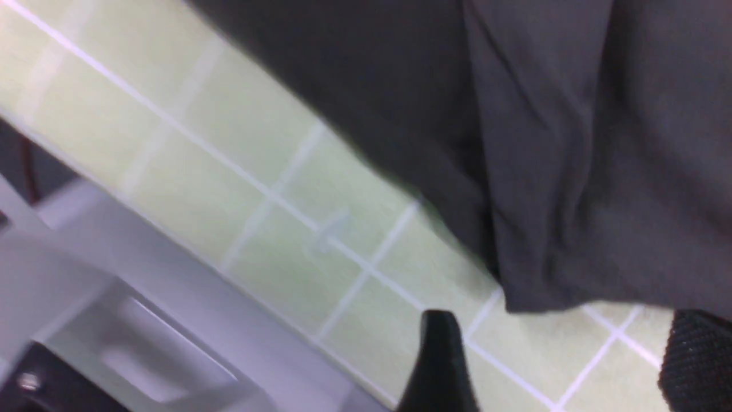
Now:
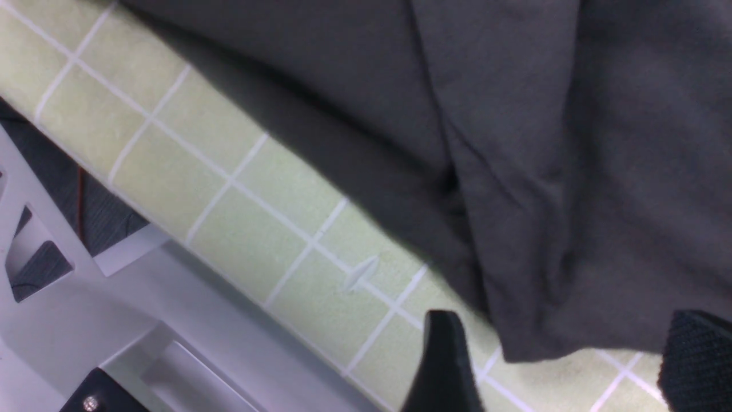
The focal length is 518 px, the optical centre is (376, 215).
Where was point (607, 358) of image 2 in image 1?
[601, 319]
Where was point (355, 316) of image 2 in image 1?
[324, 278]
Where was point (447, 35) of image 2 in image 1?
out of view
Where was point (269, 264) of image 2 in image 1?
[223, 221]
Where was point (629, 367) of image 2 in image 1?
[622, 328]
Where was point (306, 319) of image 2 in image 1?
[268, 282]
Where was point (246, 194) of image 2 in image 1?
[192, 139]
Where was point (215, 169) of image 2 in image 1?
[152, 109]
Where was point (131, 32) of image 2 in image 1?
out of view
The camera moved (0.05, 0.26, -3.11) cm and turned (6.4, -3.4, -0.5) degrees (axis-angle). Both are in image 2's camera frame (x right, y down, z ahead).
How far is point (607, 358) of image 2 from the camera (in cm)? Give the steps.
Same point in image 1: (601, 319)
Lens distortion: small
Corrected for the turn = (601, 319) rotated by (-6.4, 3.4, 0.5) degrees = (645, 387)
Disparity in x = 645 - 607 = 38 px
Pixels from centre = 645 - 376 = 269 px
Depth = (focal length × move right - pixels from centre × move ahead) / disparity = (518 × 0.05 - 269 × (-3.11)) / 38 = (25.9 - (-836.59)) / 38 = 862.49 / 38 = 22.7 cm
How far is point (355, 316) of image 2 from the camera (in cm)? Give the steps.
Same point in image 1: (324, 278)
Lens distortion: small
Corrected for the turn = (324, 278) rotated by (-6.4, 3.4, 0.5) degrees = (353, 337)
Disparity in y = 337 - 316 = 21 px
Pixels from centre = 337 - 215 = 122 px
Depth = (focal length × move down - pixels from centre × move ahead) / disparity = (518 × 0.26 - 122 × (-3.11)) / 21 = (134.68 - (-379.42)) / 21 = 514.1 / 21 = 24.5 cm
